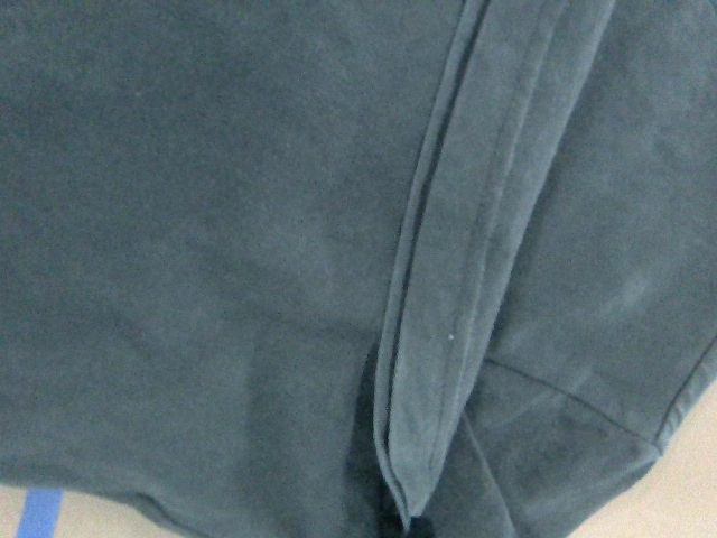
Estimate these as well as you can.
<question>camera to the point at (582, 377) distance pls</question>
<answer>Its depth is about 7.0 inches.</answer>
<question>Distance of the point at (542, 73) relative to the point at (201, 30)?</question>
<answer>approx 3.9 inches</answer>
<question>For this image, determine the depth of the point at (201, 30).</question>
<answer>The depth is 5.6 inches.</answer>
<question>From the camera, how far is the point at (68, 445)?</question>
<answer>About 5.9 inches.</answer>
<question>What's the distance from my viewpoint to the point at (294, 432)?</question>
<answer>Roughly 6.2 inches from the viewpoint.</answer>
<question>what depth is the point at (542, 73) at</question>
<answer>I'd estimate 6.1 inches.</answer>
<question>Which is farther out, the point at (208, 493) or the point at (599, 504)?</question>
<answer>The point at (599, 504) is further.</answer>
<question>Measure the straight-line distance from the point at (294, 432) to the point at (582, 377).</question>
<answer>3.9 inches or so.</answer>
